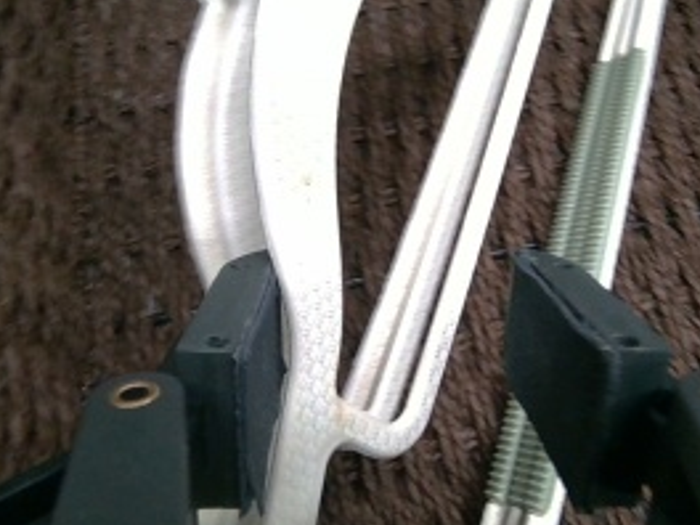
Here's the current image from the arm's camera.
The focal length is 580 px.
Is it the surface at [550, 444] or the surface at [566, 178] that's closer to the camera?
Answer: Of the surface at [550, 444] and the surface at [566, 178], nearest the camera position is the surface at [550, 444].
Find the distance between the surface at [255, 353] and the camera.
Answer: From the viewpoint of this photo, the surface at [255, 353] is 0.078 metres away.
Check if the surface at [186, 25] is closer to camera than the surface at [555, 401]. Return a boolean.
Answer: false
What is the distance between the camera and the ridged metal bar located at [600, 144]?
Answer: Looking through the camera, the ridged metal bar located at [600, 144] is about 0.202 metres away.
